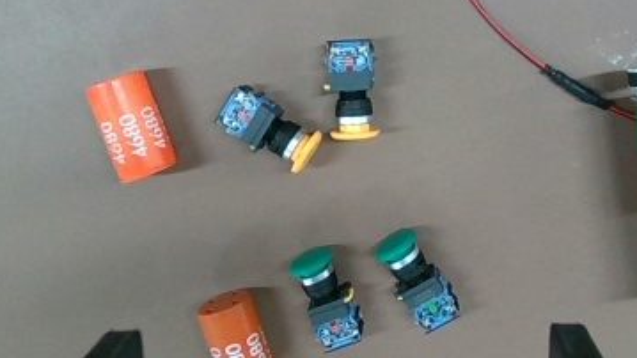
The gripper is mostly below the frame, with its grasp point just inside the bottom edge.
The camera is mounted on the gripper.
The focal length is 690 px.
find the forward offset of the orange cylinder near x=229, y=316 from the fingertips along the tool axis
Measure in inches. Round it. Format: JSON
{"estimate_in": 15}
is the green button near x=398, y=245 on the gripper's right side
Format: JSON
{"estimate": true}
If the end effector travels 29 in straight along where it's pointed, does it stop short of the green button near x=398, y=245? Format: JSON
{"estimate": false}
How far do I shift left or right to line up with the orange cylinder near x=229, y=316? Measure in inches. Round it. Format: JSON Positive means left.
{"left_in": 5}
